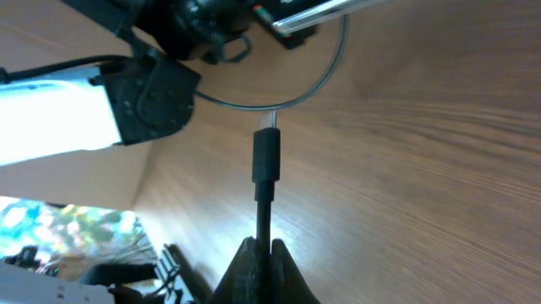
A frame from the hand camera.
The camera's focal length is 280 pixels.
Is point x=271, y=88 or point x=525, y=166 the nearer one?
point x=525, y=166
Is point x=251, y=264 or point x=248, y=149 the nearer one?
point x=251, y=264
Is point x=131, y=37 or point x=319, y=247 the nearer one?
point x=131, y=37
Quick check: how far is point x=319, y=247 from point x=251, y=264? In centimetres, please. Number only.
26.2
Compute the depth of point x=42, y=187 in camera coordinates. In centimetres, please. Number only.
74.2
